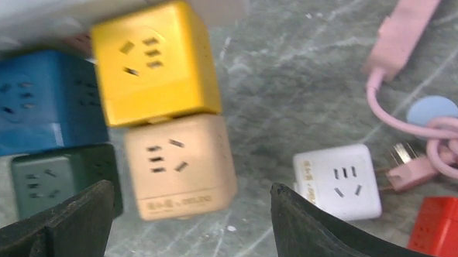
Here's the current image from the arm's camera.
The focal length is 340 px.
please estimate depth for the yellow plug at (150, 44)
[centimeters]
18.1 cm

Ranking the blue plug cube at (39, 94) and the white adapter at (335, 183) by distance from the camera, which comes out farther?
The white adapter

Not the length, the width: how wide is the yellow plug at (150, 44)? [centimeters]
6.6 cm

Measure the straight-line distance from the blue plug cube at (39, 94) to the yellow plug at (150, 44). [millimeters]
76 mm

